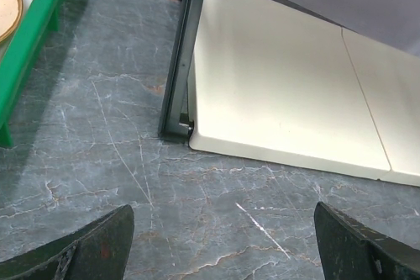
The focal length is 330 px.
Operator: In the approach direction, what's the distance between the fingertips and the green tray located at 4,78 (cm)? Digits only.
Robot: 9.1
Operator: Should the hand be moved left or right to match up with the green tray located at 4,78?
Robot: left
